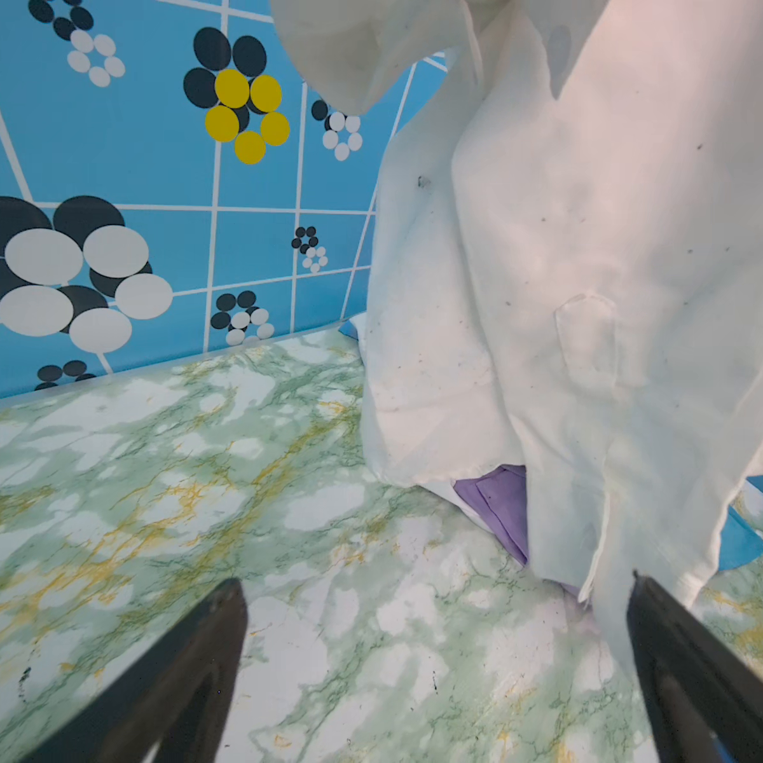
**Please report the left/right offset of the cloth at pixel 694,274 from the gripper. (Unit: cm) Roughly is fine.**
right 13

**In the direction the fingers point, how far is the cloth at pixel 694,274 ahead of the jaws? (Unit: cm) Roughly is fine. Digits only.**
14

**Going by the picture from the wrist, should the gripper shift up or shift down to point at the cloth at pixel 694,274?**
up

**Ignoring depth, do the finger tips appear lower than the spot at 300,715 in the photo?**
no

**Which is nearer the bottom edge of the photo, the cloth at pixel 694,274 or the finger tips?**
the finger tips

